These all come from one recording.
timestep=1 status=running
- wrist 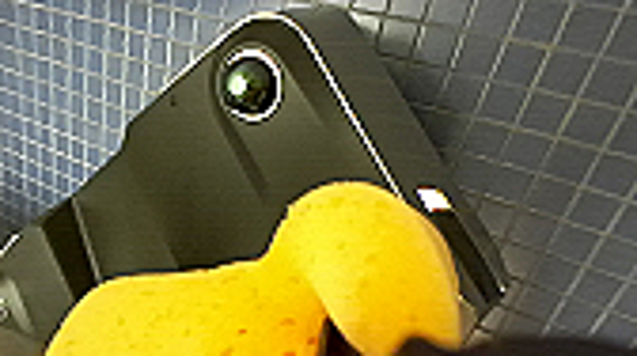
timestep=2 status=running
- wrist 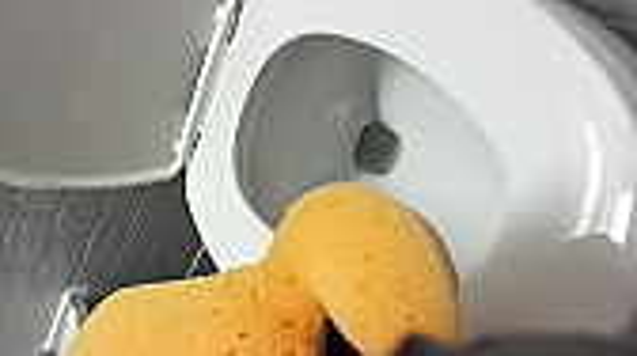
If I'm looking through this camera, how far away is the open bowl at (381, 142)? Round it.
57 cm
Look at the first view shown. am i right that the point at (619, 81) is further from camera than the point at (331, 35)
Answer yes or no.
Yes
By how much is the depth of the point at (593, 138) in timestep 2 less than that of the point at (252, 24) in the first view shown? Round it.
9 cm
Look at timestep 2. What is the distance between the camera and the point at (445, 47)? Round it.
21 cm
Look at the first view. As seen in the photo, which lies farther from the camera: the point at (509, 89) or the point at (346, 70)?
The point at (509, 89)
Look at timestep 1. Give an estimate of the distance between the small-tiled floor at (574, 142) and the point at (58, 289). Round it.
68 cm
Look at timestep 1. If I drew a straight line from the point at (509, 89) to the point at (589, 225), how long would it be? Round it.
21 cm
